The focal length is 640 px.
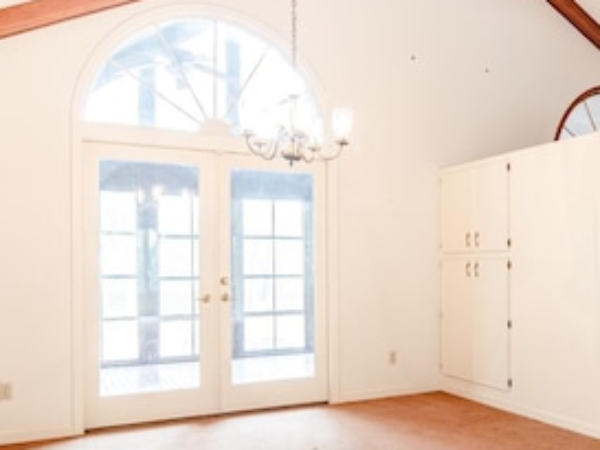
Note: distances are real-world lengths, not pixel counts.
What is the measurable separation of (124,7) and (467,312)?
3.59 m

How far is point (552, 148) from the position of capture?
15.1 ft

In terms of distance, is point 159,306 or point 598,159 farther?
point 159,306

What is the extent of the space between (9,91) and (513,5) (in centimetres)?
445

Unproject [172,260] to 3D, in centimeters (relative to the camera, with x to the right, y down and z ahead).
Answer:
(-92, 28, 520)

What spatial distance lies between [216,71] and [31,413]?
2841 mm

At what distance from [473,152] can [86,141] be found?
3.30 metres

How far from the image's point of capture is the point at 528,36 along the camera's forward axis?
629 cm

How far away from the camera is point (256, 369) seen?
5.39 metres

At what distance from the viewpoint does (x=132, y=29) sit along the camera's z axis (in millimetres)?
5150

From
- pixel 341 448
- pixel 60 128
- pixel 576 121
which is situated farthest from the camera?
pixel 576 121

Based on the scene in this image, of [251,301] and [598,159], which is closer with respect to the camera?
[598,159]

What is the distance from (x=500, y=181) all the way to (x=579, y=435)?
2.12m

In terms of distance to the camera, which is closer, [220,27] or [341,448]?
[341,448]

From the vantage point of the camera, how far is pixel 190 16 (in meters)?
5.30

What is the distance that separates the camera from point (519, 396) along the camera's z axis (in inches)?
191

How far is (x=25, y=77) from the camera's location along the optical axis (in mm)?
4906

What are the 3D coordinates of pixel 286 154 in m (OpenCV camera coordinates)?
(-0.04, -0.38, 3.66)

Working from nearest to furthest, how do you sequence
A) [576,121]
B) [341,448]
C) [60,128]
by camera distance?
[341,448]
[60,128]
[576,121]

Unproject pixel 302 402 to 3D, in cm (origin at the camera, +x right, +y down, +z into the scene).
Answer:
(5, 150, 544)

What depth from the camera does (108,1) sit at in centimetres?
485

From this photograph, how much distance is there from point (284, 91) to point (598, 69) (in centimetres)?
343

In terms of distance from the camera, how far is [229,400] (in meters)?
5.28
